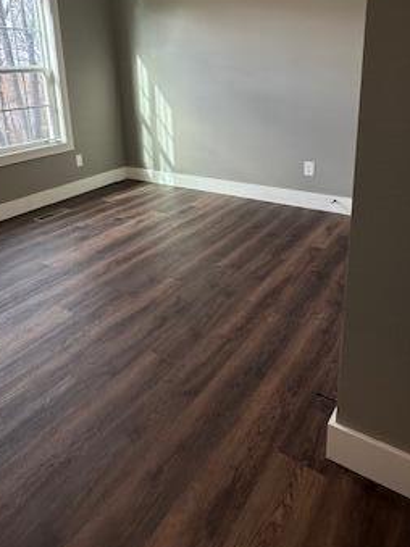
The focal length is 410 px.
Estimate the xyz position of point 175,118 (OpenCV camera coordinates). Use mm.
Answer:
(-316, -1656, 4072)

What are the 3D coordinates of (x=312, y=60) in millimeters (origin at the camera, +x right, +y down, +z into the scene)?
(887, -1766, 3131)

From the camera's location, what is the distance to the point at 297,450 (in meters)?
1.58

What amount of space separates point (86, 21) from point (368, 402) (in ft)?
13.6

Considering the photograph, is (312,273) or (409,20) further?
(312,273)

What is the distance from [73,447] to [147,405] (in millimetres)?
303

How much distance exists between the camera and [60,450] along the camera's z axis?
1581mm

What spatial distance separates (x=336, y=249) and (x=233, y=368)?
4.59 ft

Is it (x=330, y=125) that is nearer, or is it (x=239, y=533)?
(x=239, y=533)

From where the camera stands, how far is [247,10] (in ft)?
10.6

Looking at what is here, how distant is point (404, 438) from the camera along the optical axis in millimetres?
1368

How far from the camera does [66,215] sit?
12.2 feet

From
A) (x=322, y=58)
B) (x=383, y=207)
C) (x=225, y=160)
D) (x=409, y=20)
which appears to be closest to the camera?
(x=409, y=20)

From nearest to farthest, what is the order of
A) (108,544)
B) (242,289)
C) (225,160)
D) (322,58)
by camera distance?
(108,544)
(242,289)
(322,58)
(225,160)

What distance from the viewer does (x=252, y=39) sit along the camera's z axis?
331 cm

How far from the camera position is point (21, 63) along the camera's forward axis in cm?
340

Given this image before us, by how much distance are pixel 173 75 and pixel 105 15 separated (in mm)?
1053

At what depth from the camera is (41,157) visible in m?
3.77

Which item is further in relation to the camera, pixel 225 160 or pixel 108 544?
pixel 225 160

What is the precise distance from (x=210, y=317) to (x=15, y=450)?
41.3 inches

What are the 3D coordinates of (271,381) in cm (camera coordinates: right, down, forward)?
(27, 41, 186)

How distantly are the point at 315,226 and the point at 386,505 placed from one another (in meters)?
2.20

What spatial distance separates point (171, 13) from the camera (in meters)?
3.60
